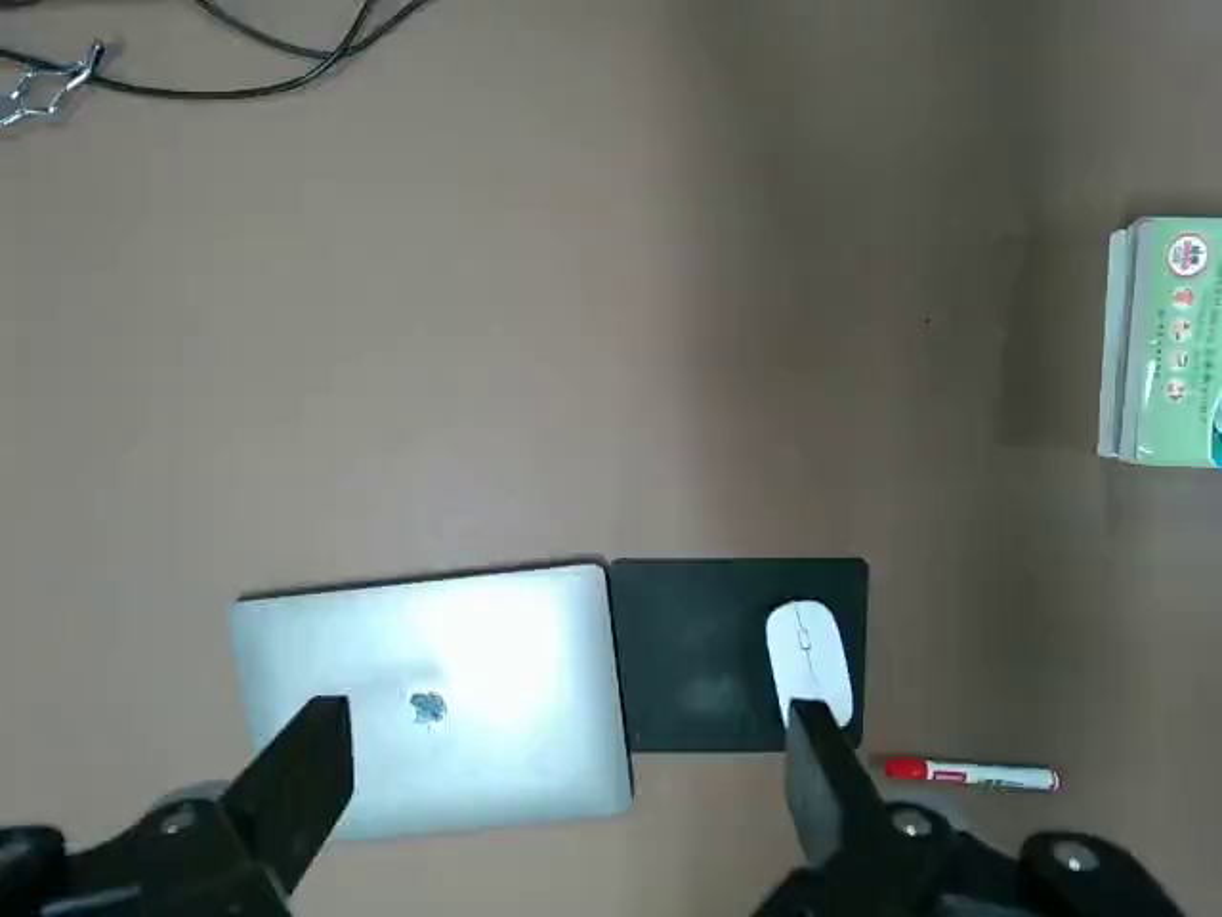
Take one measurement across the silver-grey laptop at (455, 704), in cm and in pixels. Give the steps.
Actual size ≈ 30.3 cm
Edge pixels: (251, 726), (617, 687)
Size in pixels = √((617 − 251)² + (726 − 687)²) = 368 px
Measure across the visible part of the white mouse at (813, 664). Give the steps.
Actual size ≈ 5.5 cm
Edge pixels: (774, 672), (844, 659)
Size in pixels = √((844 − 774)² + (672 − 659)²) = 71 px
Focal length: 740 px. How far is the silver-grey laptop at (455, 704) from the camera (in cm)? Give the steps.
Depth = focal length × actual size / size in pixels = 740 × 30.3 / 368 = 60.9 cm
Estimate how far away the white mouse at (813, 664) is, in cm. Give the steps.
Depth = focal length × actual size / size in pixels = 740 × 5.5 / 71 = 57.3 cm
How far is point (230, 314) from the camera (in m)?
0.570
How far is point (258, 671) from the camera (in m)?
0.598
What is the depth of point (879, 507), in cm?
58.5
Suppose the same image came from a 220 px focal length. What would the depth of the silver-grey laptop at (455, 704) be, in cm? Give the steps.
Depth = focal length × actual size / size in pixels = 220 × 30.3 / 368 = 18.1 cm
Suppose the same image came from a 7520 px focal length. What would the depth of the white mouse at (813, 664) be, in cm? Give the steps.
Depth = focal length × actual size / size in pixels = 7520 × 5.5 / 71 = 582.5 cm
